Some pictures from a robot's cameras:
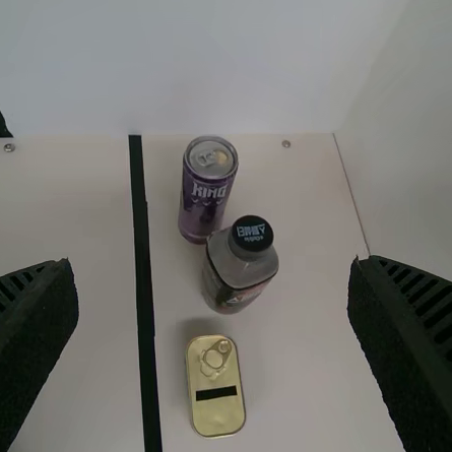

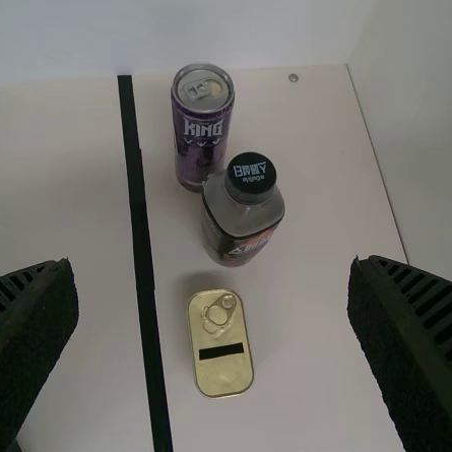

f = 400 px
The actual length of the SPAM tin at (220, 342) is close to 4 inches.
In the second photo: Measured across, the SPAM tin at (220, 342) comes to 2 inches.
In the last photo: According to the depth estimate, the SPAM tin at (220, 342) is 15 inches from the camera.
